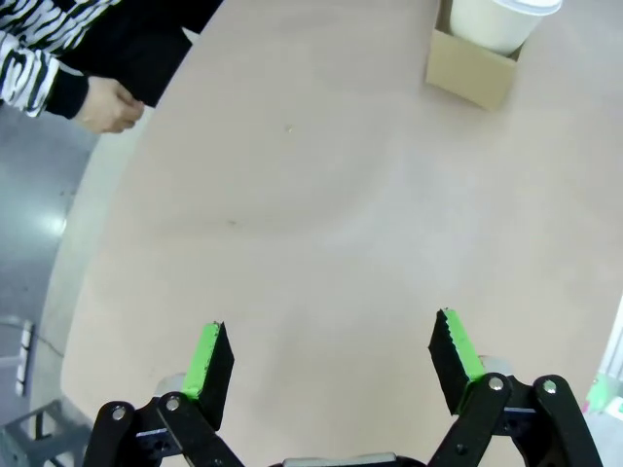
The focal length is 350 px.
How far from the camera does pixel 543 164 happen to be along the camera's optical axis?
314 millimetres

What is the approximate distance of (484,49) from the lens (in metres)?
0.258

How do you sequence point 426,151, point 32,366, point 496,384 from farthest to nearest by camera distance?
1. point 32,366
2. point 426,151
3. point 496,384

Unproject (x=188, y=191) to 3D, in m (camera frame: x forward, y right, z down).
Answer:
(0.378, -0.138, -0.053)

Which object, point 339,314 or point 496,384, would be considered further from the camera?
point 339,314

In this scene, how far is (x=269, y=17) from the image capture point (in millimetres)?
397

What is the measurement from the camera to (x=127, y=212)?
39.1cm

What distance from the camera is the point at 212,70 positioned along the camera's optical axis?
0.398 meters

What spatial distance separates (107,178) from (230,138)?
1333 millimetres

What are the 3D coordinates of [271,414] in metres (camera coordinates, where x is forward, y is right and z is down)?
(0.329, -0.041, 0.180)

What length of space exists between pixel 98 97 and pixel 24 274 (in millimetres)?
1701

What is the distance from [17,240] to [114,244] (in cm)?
181.0

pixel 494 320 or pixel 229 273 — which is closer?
pixel 494 320

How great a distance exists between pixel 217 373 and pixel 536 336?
0.316 metres

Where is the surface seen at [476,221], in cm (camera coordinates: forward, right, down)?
(32.0, 16.1, -1.7)

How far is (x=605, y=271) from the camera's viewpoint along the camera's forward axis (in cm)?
28.5

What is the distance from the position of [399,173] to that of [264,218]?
0.144 m

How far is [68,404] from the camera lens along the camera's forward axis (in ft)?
4.361

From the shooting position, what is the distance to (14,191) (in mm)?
1562

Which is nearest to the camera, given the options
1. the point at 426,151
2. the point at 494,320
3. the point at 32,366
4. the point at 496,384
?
the point at 496,384

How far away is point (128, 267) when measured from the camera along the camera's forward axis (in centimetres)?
38.0

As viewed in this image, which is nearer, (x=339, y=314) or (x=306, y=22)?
(x=339, y=314)

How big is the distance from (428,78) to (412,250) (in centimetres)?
18.7
